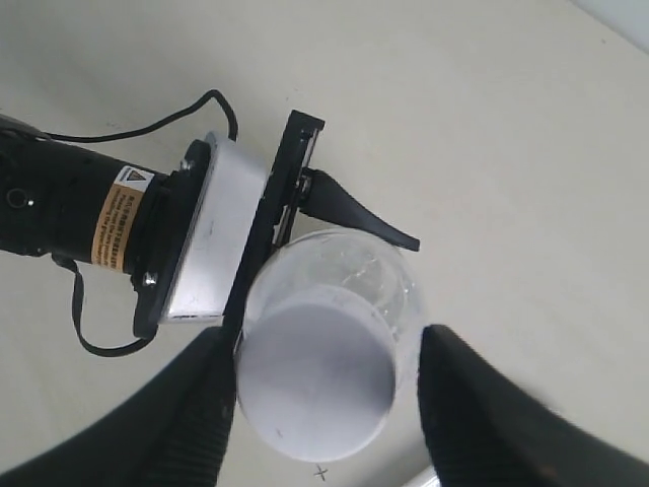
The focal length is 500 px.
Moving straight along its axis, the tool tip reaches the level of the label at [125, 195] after 13.2 cm.
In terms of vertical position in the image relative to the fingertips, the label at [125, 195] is further up.
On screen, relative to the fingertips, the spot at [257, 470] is lower.
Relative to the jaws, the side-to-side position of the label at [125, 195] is 9.6 cm to the left.
